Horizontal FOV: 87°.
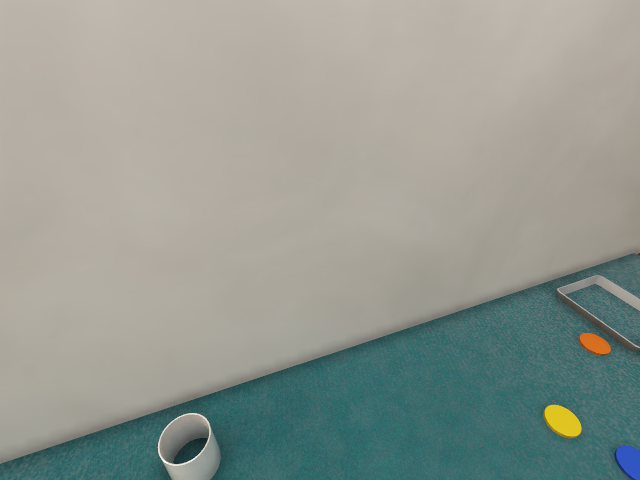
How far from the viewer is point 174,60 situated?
37.2cm

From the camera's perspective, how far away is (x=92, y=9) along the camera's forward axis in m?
0.327

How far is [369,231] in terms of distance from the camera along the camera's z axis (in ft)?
2.012

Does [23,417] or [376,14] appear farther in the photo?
[23,417]

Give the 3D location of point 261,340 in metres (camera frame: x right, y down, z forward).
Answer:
(-0.114, 0.196, 0.662)

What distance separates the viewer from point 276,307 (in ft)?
2.065

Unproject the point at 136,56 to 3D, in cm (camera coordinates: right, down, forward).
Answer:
(-19.4, -19.4, 35.8)

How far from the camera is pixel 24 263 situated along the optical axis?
1.401ft

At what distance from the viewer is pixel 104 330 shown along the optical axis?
521 millimetres

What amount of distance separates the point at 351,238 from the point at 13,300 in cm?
49.4

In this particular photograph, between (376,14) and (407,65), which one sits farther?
(407,65)

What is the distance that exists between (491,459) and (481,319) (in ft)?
1.107

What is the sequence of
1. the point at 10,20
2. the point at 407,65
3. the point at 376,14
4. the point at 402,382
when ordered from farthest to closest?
the point at 402,382, the point at 407,65, the point at 376,14, the point at 10,20

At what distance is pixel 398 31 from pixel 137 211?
41.5 cm

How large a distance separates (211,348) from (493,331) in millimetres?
650

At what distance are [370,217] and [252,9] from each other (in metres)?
0.350

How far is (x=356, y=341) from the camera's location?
78.1 centimetres

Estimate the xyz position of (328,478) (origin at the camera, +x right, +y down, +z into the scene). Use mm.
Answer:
(14, 398, 566)

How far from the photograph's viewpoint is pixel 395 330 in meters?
0.815

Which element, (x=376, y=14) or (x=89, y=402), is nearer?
(x=376, y=14)

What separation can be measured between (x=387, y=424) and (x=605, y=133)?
0.743 m

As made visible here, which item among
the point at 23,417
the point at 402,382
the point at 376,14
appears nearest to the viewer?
the point at 376,14

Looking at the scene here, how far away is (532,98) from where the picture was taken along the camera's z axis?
587 millimetres
